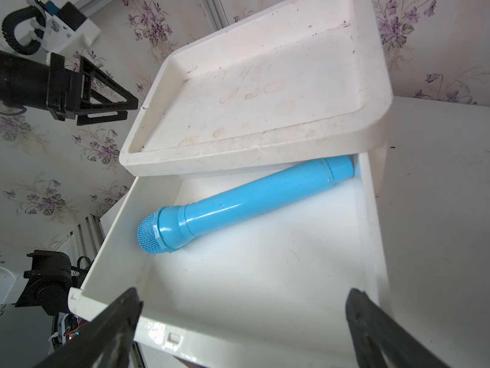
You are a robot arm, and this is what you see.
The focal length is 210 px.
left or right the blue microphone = left
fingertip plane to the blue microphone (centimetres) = 11.6
